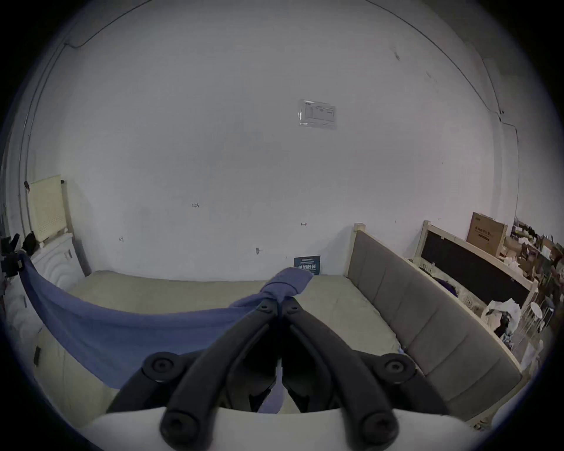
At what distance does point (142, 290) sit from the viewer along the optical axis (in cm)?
73.8

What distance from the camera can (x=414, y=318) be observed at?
1.413 feet

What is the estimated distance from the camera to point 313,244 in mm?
1010

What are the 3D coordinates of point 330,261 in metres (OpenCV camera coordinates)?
(0.320, 0.235, 1.065)

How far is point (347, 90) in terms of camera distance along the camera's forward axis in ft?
2.40

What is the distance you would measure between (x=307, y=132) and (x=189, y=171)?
2.173 feet

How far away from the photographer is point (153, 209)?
789 mm

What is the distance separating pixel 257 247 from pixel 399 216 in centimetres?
105.4

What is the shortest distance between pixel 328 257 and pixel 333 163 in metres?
0.59

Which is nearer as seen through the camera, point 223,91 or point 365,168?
point 223,91

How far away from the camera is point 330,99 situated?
747 mm

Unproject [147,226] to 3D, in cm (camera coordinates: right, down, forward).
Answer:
(-82.3, 0.4, 81.0)

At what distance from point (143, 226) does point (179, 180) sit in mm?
392

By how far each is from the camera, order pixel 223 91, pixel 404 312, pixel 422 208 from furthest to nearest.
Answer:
1. pixel 422 208
2. pixel 223 91
3. pixel 404 312

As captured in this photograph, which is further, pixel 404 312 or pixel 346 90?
pixel 346 90

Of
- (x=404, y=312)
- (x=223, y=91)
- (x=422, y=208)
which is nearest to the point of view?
(x=404, y=312)

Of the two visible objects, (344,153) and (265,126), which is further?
(344,153)

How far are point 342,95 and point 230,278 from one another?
131.8cm

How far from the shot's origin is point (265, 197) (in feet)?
2.88

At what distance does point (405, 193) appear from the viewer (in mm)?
1009

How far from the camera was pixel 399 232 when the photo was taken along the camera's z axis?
3.644 ft

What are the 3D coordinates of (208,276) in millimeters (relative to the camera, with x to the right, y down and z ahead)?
(-467, 321, 963)

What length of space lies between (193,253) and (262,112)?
0.88 m
